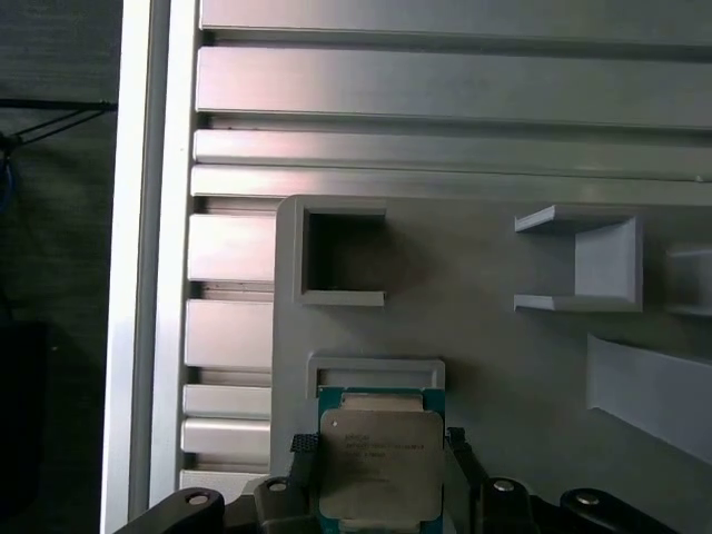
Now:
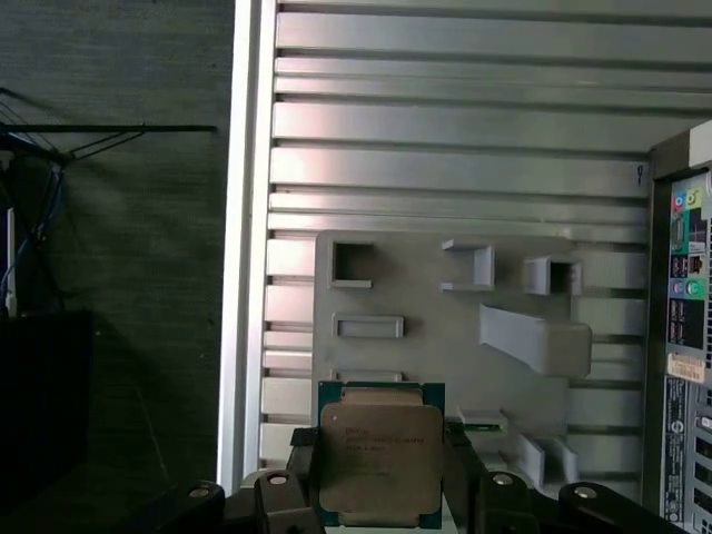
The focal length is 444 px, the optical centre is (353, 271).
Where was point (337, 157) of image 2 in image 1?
[317, 64]
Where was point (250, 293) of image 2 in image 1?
[158, 311]
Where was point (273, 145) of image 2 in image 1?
[201, 42]
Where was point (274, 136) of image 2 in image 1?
[203, 26]
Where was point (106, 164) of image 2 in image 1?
[65, 151]
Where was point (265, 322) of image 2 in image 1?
[185, 367]
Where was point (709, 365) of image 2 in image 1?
out of view
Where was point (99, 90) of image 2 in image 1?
[58, 67]
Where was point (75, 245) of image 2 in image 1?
[28, 245]
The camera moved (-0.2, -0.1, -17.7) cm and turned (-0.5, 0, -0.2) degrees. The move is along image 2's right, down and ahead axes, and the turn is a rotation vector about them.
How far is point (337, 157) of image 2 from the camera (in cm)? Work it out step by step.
Match in image 1: (317, 64)
Lens distortion: small
With the camera's turn undone = (317, 64) rotated by (0.5, 0, 0.2) degrees = (318, 59)
Disparity in y = 59 - 157 = -98 px
Pixels from centre = 59 - 271 = -212 px
Depth = (focal length * move down - pixels from centre * move ahead) / disparity = (444 * (-0.1) - (-212) * (-17.7)) / (-98) = (-44.4 - 3752.4) / (-98) = -3796.8 / (-98) = 38.7 cm
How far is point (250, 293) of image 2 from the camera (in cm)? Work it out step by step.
Match in image 1: (158, 311)
Lens distortion: small
With the camera's turn undone = (158, 311) rotated by (0.5, 0, 0.2) degrees = (158, 306)
Disparity in x = 158 - 250 = -92 px
Pixels from centre = 158 - 353 = -195 px
Depth = (focal length * move right - pixels from centre * move ahead) / disparity = (444 * (-0.2) - (-195) * (-17.7)) / (-92) = (-88.8 - 3451.5) / (-92) = -3540.3 / (-92) = 38.5 cm
